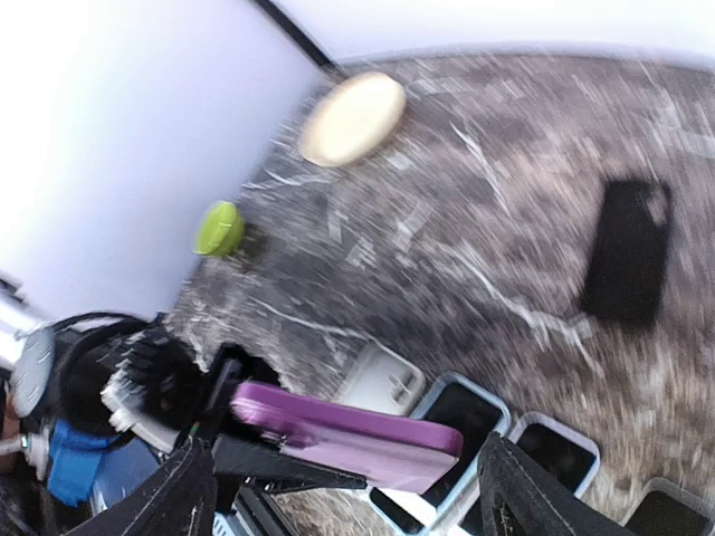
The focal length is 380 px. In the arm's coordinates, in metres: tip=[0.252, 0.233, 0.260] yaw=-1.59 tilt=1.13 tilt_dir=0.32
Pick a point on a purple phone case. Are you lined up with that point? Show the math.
Purple phone case: pixel (400, 452)
Going straight down, the gripper lands at: (404, 466)
Error right in the picture ≈ 0.000 m
Error up in the picture ≈ 0.005 m
Picture right, in the arm's axes = (cos(yaw), sin(yaw)) = (cos(-1.59), sin(-1.59)) = (-0.019, -1.000)
Picture up, in the arm's axes = (-sin(yaw), cos(yaw)) = (1.000, -0.019)
Move = error right × picture right + error up × picture up = 0.000 × (-0.019, -1.000) + 0.005 × (1.000, -0.019) = (0.005, 0.000) m
Target = tip + move = (0.252, 0.233) + (0.005, 0.000) = (0.257, 0.233) m
Length of the move = √(0.005² + 0.000²) = 0.005 m
Lined up (within 0.02 m)? 0.005 < 0.02, so yes
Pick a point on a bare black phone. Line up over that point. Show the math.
Bare black phone: pixel (621, 293)
Going straight down, the gripper lands at: (404, 466)
Error right in the picture ≈ 0.114 m
Error up in the picture ≈ 0.121 m
Picture right, in the arm's axes = (cos(yaw), sin(yaw)) = (cos(-1.59), sin(-1.59)) = (-0.019, -1.000)
Picture up, in the arm's axes = (-sin(yaw), cos(yaw)) = (1.000, -0.019)
Move = error right × picture right + error up × picture up = 0.114 × (-0.019, -1.000) + 0.121 × (1.000, -0.019) = (0.119, -0.116) m
Target = tip + move = (0.252, 0.233) + (0.119, -0.116) = (0.371, 0.117) m
Length of the move = √(0.119² + (-0.116)²) = 0.166 m
Lined up to begin with (within 0.02 m)? 0.166 ≥ 0.02, so no
